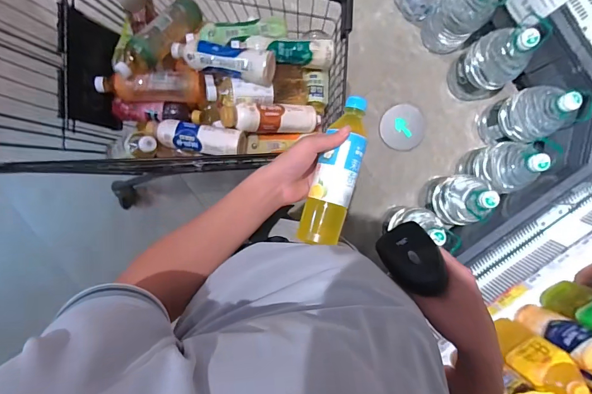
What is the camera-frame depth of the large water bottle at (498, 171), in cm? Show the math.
Edges: (456, 167), (550, 167)
Actual span across the view ~ 34.1 cm
Span in pixels = 550 - 456 = 94 px
Focal length ~ 350 px
Depth = focal length * actual span / span in pixels = 350 * 34.1 / 94 = 127.0 cm
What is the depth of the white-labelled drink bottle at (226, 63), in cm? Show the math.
Edges: (172, 46), (275, 71)
Actual span across the view ~ 22.2 cm
Span in pixels = sqrt((275 - 172)**2 + (71 - 46)**2) = 106 px
Depth = focal length * actual span / span in pixels = 350 * 22.2 / 106 = 73.3 cm
